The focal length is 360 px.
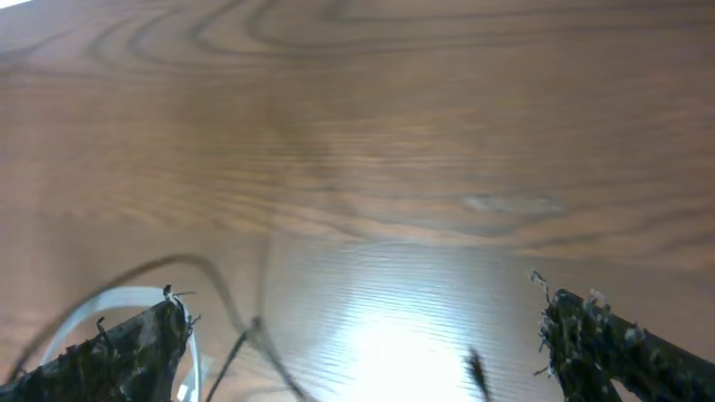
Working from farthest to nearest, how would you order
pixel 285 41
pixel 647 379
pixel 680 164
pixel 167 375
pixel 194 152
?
pixel 194 152, pixel 285 41, pixel 680 164, pixel 167 375, pixel 647 379

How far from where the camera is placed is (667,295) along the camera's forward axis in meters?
0.290

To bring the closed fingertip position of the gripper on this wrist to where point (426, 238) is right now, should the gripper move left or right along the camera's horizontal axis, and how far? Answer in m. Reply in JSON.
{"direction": "right", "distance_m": 0.072}

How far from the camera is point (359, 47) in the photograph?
0.384 m

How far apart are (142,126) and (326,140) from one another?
0.951 ft

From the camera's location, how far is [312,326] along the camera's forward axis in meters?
0.412

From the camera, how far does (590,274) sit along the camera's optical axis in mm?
310

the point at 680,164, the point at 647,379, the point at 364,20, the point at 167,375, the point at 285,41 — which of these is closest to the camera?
the point at 647,379

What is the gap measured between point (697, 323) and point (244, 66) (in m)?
0.505

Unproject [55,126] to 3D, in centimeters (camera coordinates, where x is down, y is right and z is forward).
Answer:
(-11.7, -48.2, 57.9)

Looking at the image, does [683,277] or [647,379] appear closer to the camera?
[647,379]

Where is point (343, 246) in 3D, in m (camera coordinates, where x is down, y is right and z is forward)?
(0.051, -0.011, 0.395)

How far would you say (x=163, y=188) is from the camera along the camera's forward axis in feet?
1.618

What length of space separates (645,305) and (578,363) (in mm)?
289

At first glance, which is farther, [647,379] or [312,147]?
[312,147]

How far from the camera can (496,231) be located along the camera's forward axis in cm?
33.7

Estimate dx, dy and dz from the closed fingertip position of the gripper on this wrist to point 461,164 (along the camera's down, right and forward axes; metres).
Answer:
(-0.068, 0.103, 0.253)

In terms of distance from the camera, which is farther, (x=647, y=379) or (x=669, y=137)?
(x=669, y=137)

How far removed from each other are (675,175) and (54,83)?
2.666ft

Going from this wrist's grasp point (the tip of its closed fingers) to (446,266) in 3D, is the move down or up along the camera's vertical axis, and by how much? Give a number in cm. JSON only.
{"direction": "down", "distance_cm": 3.1}

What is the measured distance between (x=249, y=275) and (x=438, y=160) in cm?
26.2

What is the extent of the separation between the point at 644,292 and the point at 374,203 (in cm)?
24.4

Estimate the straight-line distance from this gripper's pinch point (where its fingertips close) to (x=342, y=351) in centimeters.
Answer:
33.2

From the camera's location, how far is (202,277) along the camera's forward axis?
47.1 centimetres

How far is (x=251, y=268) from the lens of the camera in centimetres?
44.1

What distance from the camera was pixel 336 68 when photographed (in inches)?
15.52

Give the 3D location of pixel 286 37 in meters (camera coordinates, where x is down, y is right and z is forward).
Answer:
(-0.187, -0.078, 0.417)
